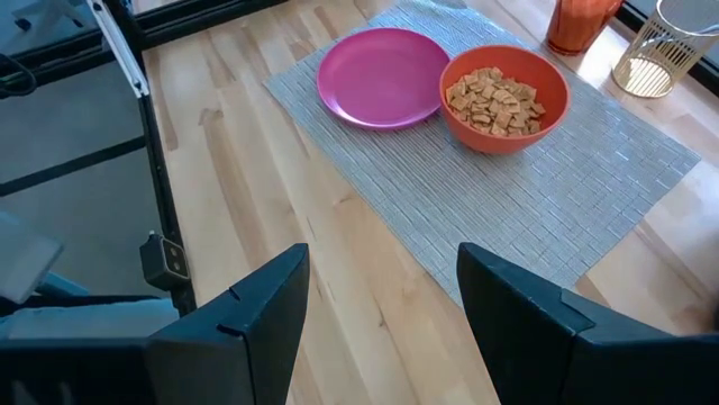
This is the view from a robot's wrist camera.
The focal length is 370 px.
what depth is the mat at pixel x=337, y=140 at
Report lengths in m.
Looks like 0.502 m.
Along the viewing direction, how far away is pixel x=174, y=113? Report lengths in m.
Approximately 0.550 m.
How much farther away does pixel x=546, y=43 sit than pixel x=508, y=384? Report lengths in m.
0.478 m, approximately.
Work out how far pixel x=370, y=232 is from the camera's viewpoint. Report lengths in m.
Roughly 0.438 m from the viewpoint.
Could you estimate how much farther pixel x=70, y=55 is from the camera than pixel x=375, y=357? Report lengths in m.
Estimated 0.230 m.
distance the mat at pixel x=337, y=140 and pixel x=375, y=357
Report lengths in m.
That's roughly 0.278 m.
